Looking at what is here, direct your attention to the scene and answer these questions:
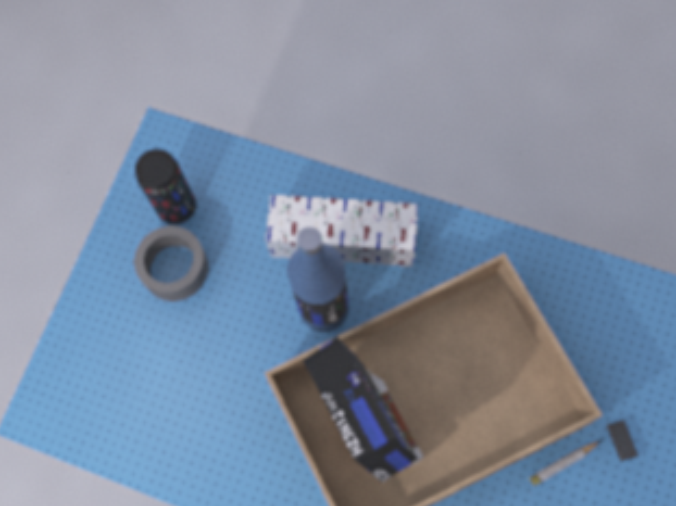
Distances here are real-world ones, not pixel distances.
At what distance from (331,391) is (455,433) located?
230 mm

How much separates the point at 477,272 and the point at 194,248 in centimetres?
41.7

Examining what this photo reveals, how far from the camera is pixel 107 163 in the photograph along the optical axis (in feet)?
7.59

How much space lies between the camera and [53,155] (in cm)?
232.7

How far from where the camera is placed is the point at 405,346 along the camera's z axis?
1.37 meters

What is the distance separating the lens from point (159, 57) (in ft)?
7.89

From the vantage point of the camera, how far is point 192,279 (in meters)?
1.37

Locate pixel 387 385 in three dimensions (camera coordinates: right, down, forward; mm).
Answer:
(73, 193, 1347)

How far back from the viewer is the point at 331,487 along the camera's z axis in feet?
4.27

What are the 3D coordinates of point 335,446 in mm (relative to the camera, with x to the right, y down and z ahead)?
(-3, 278, 1321)

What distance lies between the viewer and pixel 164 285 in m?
1.37

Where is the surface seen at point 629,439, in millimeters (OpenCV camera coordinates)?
(404, 260, 1298)

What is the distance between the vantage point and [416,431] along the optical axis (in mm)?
1324

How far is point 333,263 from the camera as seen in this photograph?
1.19 metres
